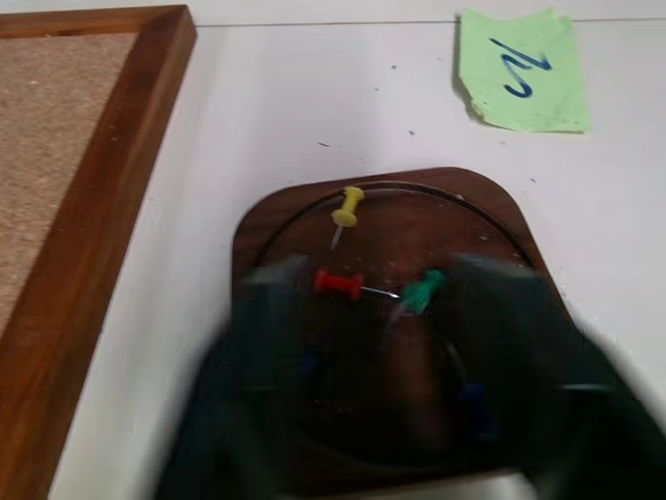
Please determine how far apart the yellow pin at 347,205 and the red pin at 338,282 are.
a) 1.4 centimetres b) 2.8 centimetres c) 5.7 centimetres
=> b) 2.8 centimetres
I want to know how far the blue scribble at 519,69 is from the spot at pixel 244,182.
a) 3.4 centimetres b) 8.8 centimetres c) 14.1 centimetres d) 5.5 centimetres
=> c) 14.1 centimetres
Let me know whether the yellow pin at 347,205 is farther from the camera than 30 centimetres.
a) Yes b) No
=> b) No
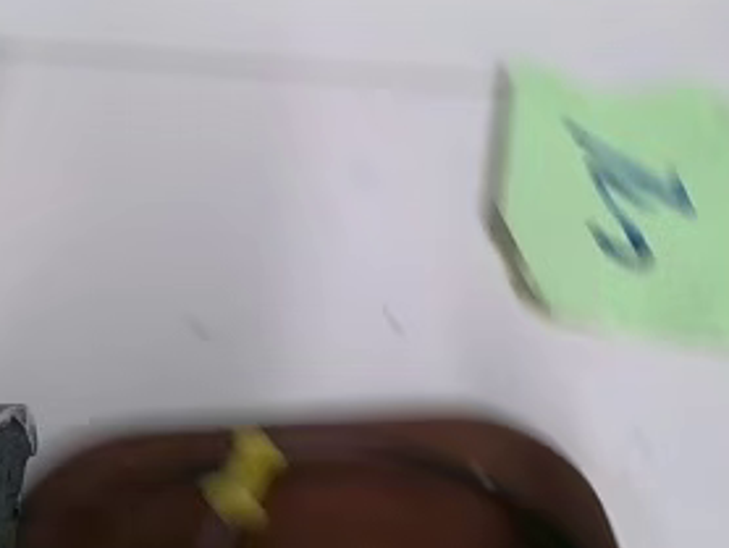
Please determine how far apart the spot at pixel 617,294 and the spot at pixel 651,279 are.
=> 1.0 centimetres
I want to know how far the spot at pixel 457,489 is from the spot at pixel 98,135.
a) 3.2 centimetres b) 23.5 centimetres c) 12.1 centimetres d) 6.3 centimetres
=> c) 12.1 centimetres
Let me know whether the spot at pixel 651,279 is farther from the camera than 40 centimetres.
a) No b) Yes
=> a) No
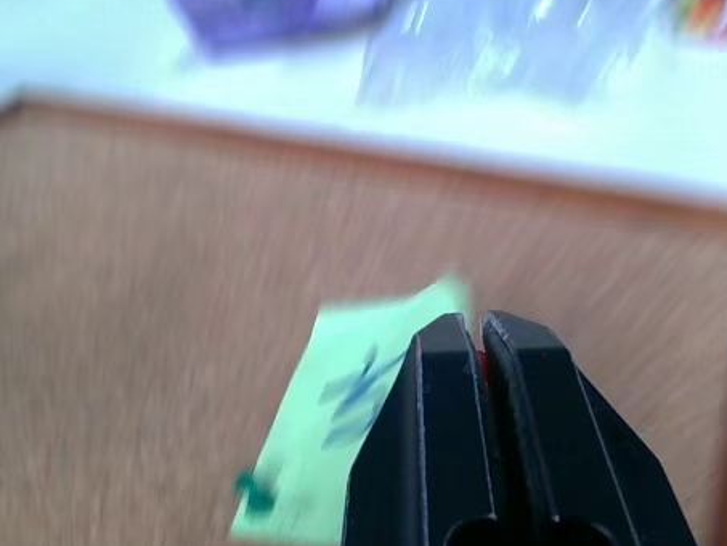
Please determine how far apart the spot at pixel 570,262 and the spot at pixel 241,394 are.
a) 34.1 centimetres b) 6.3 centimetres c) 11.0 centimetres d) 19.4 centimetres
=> c) 11.0 centimetres
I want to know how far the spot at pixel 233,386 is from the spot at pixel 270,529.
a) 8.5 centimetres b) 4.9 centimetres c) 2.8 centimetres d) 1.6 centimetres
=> b) 4.9 centimetres
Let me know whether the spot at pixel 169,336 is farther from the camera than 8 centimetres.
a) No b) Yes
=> b) Yes
